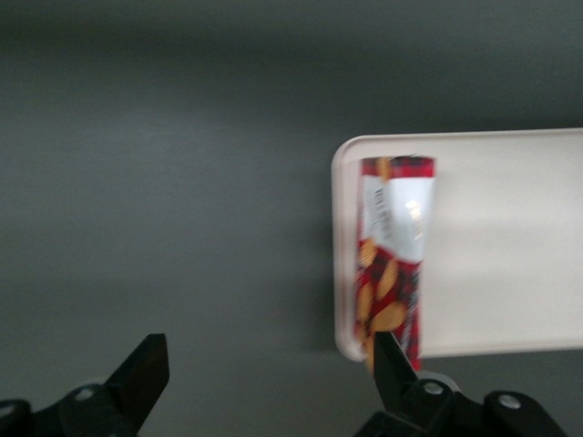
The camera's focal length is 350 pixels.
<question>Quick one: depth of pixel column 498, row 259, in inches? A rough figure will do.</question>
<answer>17 inches</answer>
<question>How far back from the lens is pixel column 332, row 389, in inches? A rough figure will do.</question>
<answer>17 inches</answer>
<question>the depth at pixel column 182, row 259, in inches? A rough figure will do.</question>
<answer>16 inches</answer>
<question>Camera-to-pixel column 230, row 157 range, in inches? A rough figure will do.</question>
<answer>15 inches</answer>
